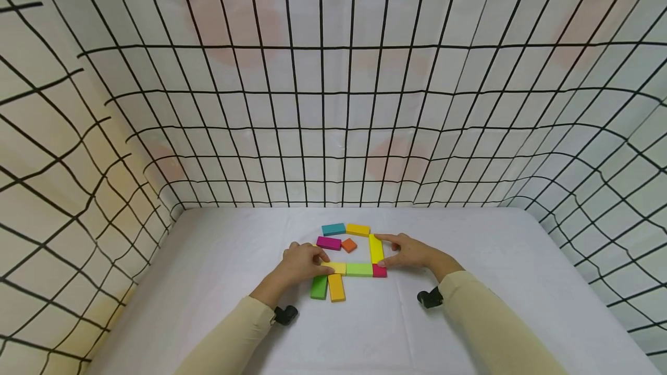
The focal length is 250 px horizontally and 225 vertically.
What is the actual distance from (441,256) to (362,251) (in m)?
0.185

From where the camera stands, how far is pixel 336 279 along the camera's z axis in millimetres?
557

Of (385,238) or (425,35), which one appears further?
(385,238)

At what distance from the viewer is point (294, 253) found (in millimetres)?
524

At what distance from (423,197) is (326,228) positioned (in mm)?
287

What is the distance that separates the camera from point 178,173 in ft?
2.119

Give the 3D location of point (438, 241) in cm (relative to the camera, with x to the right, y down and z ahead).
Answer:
(27.3, 14.6, 62.4)

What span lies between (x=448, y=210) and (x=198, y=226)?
0.697m

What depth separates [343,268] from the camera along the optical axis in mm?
577

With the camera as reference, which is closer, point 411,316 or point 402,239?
point 411,316

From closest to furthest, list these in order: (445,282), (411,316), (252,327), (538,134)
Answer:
(252,327), (445,282), (411,316), (538,134)

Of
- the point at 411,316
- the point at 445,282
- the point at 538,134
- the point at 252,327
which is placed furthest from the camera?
the point at 538,134

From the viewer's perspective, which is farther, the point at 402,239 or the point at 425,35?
the point at 402,239

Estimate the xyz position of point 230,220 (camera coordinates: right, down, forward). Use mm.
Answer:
(-273, 100, 701)

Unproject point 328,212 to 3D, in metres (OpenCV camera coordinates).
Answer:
(0.000, 0.074, 0.716)

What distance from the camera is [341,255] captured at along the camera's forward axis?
605 mm

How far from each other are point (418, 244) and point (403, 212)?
0.605ft

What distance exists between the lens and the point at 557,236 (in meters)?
0.651

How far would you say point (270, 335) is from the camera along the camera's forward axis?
1.553ft

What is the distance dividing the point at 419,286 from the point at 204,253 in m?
0.515

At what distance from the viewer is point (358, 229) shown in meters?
0.662

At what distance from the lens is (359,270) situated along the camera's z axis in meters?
0.578

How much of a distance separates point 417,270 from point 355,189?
269 mm
